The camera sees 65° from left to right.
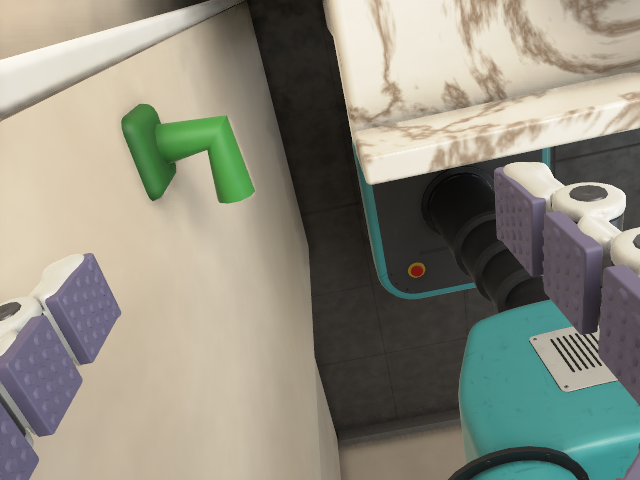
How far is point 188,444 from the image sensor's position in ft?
1.071

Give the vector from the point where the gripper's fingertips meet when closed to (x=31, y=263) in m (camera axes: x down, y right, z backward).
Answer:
(0.008, -0.110, -0.056)

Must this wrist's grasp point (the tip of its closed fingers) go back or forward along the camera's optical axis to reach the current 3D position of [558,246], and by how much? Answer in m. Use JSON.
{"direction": "back", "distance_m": 0.039}

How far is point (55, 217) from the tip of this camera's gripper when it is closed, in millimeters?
139

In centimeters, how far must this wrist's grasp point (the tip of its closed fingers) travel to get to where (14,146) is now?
14.0

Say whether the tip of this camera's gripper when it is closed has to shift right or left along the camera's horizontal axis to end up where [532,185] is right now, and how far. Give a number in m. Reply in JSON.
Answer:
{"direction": "right", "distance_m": 0.059}

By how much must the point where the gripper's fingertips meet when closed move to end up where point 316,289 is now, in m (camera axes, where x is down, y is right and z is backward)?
(0.163, -0.005, -1.531)

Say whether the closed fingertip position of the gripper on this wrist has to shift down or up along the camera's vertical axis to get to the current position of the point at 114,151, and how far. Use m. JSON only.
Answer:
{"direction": "up", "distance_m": 0.055}

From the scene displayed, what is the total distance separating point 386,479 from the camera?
1.806 m

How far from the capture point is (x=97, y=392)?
23.4 centimetres

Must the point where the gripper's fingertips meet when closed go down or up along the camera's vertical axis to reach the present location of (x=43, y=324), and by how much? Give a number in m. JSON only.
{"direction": "down", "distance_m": 0.019}

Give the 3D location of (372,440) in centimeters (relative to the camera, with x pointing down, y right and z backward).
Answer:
(77.7, 20.4, -196.4)

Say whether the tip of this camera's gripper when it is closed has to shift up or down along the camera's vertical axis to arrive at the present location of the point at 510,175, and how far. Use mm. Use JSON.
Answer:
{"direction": "up", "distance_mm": 18}

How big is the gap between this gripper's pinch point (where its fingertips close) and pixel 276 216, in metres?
0.842

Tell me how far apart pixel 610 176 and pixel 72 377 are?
171.7 cm

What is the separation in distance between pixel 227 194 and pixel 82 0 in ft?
0.904

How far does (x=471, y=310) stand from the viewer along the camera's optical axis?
5.741ft

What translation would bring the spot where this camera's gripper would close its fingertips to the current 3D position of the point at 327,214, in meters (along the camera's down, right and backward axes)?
(-0.079, 0.030, -1.407)

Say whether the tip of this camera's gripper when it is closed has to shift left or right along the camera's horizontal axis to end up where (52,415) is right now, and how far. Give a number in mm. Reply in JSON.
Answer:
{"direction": "left", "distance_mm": 55}

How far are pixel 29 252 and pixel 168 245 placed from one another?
16.0 cm
